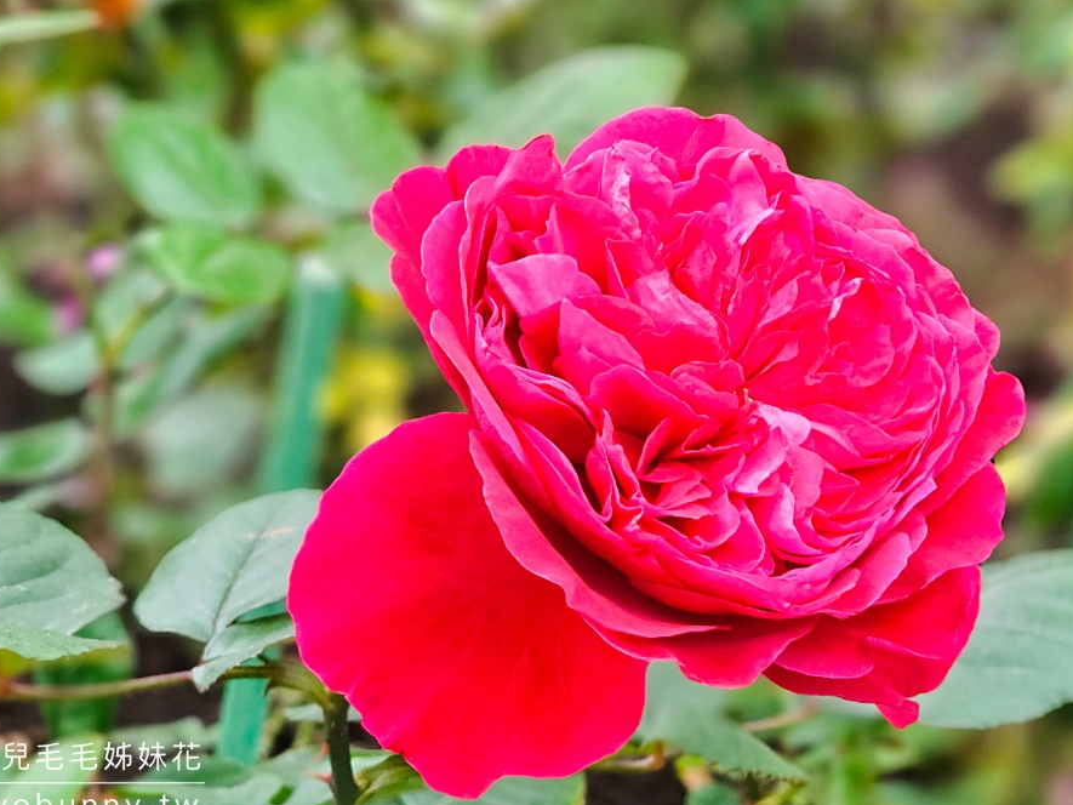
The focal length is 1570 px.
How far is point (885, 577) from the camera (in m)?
0.184
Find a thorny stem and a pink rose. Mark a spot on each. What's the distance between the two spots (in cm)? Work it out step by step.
Thorny stem: at (106, 686), depth ≈ 21.1 cm
Pink rose: at (656, 451), depth ≈ 19.0 cm
Offset across the image ≈ 8.1 cm
Depth offset = 21.1 - 19.0 = 2.1 cm
Distance = √(offset across the image² + depth offset²) = √(8.1² + 2.1²) = 8.4 cm
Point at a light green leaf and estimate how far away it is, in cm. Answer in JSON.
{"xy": [1055, 635], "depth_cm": 22.9}
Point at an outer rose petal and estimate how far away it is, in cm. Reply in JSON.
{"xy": [450, 623], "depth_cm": 18.6}
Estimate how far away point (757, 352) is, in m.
0.200
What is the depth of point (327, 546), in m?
0.184
